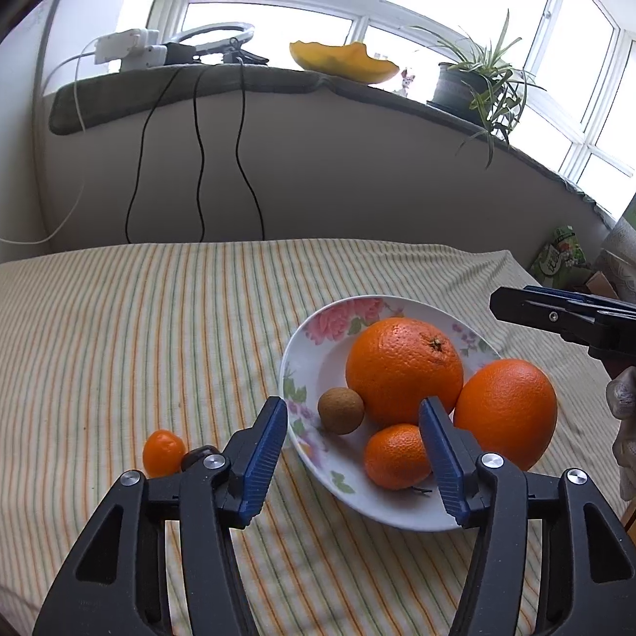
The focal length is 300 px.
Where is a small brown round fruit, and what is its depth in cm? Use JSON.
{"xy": [341, 407], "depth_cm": 15.4}
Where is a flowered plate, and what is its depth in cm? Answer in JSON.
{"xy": [316, 352], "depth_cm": 20.0}
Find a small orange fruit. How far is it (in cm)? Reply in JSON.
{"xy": [396, 456], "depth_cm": 13.7}
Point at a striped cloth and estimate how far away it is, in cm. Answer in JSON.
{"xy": [221, 307], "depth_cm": 23.1}
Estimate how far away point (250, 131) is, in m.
0.342
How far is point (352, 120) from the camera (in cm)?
38.1
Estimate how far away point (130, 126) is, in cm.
25.8
